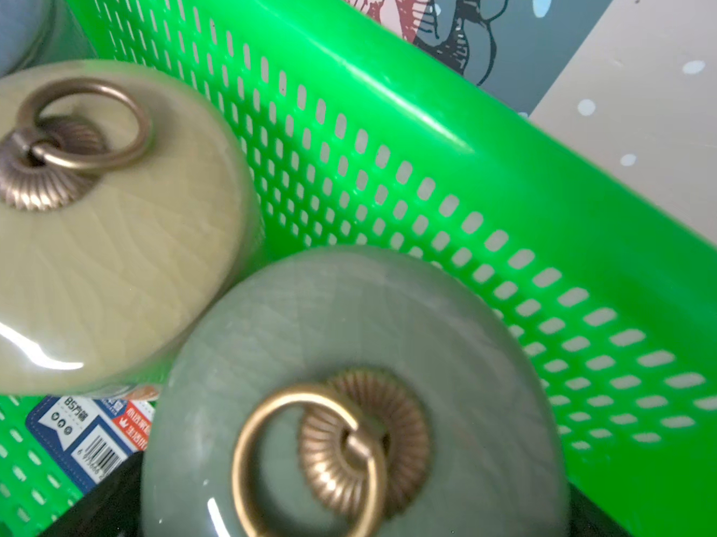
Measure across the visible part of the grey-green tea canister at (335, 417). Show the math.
Physical size: about 7.6 cm
Opposite edges: (155, 417), (554, 417)
Apparent size = 554 - 155 = 399 px
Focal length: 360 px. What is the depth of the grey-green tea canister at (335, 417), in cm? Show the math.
Depth = focal length * physical size / apparent size = 360 * 7.6 / 399 = 6.9 cm
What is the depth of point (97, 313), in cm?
7.1
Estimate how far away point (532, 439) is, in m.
0.066
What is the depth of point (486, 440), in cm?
6.2
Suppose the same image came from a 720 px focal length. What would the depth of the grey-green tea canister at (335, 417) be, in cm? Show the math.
Depth = focal length * physical size / apparent size = 720 * 7.6 / 399 = 13.7 cm
